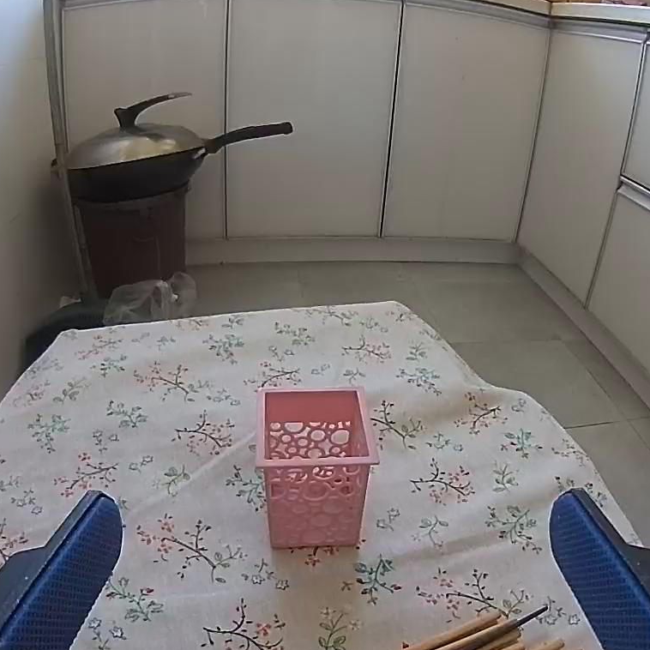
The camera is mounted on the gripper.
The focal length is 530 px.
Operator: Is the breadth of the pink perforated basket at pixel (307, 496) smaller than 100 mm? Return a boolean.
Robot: true
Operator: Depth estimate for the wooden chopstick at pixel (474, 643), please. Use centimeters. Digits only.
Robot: 30.9
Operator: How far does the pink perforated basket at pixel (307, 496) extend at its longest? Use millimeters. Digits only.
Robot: 118
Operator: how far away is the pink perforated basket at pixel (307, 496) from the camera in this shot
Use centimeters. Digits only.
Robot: 35.0
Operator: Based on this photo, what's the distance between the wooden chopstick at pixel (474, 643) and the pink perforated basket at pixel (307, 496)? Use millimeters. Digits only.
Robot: 155
